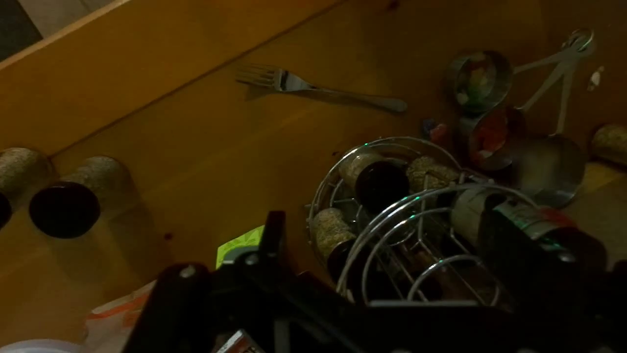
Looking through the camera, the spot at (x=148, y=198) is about 373 millimetres away.
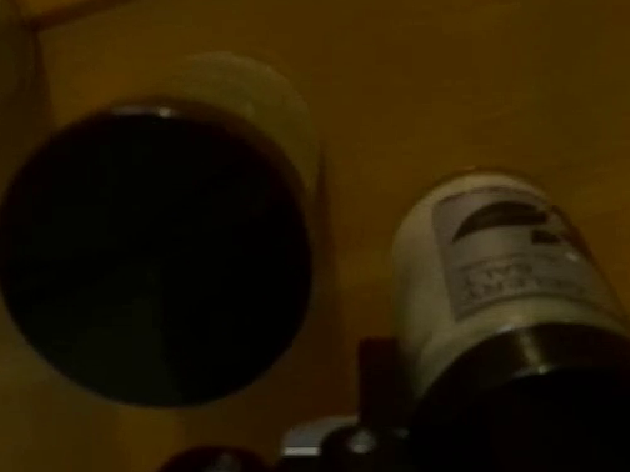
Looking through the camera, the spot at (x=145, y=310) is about 126 millimetres away.
